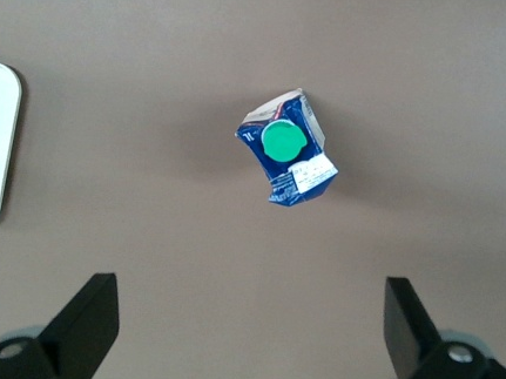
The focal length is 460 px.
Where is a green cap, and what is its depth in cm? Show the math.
Pixel: (284, 141)
Edge pixels: (267, 125), (297, 155)
Size in the image = sqrt((297 - 267)^2 + (155 - 125)^2) = 42 px
True size ≈ 3.5 cm
Depth = focal length * true size / size in the image = 460 * 3.5 / 42 = 38.3 cm
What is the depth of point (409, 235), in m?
0.575
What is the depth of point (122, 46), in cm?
56.3
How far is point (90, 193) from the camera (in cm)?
58.7
